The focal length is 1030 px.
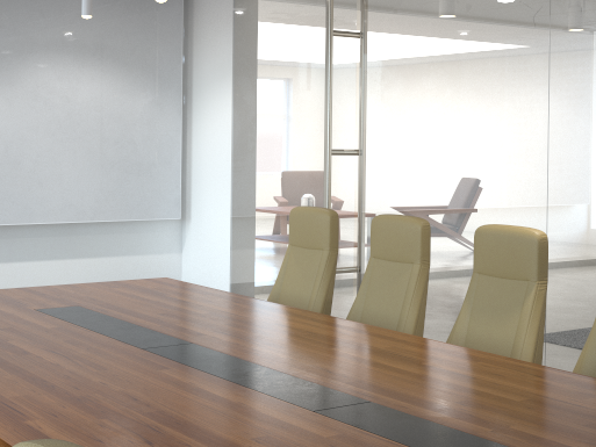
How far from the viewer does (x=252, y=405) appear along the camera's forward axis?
3.62 meters

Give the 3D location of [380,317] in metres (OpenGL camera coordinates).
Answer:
(0.46, -0.53, -5.89)

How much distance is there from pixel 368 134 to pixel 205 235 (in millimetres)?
2854

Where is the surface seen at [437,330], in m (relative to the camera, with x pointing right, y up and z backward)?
(1.08, -0.83, -8.19)

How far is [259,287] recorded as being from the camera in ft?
33.2

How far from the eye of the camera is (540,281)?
202 inches

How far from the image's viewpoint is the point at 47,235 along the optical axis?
34.0 ft

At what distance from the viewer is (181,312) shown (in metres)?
5.51

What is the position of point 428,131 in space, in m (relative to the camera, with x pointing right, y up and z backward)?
(1.02, 0.73, -8.18)

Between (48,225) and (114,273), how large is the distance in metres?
0.92

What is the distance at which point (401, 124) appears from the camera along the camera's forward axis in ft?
27.6

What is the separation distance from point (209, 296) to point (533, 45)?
9.86ft

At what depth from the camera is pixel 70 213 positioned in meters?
10.3

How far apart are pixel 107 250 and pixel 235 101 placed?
209 centimetres

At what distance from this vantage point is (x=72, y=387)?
381cm

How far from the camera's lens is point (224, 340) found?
477 cm

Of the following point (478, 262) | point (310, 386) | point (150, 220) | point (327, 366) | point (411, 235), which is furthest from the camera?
point (150, 220)

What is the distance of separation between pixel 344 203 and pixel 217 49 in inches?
102

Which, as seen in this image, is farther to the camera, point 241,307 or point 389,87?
point 389,87

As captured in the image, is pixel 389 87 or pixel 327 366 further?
pixel 389 87

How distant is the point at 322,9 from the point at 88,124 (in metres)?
2.77

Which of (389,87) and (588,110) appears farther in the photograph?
(389,87)

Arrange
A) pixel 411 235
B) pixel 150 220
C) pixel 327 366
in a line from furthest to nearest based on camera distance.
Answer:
pixel 150 220, pixel 411 235, pixel 327 366
